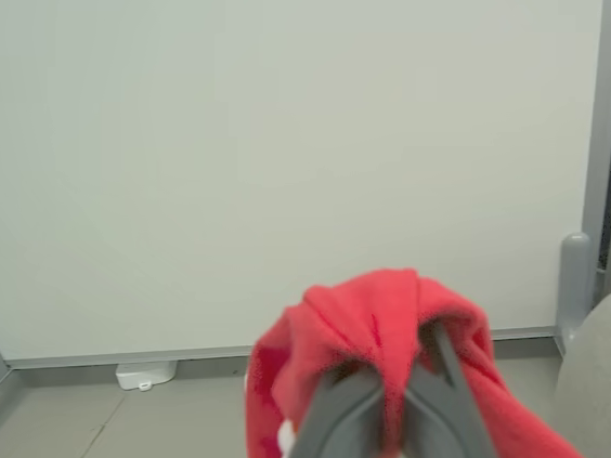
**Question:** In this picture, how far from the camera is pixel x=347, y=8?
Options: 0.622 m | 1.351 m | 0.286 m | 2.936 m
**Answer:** 0.622 m

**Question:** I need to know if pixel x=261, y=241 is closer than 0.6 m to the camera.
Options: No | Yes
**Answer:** No

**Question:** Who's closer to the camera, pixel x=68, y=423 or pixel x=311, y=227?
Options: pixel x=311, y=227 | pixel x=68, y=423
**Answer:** pixel x=311, y=227

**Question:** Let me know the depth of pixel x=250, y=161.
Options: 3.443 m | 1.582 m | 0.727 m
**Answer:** 0.727 m

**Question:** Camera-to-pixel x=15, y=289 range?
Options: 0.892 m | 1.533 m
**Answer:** 0.892 m

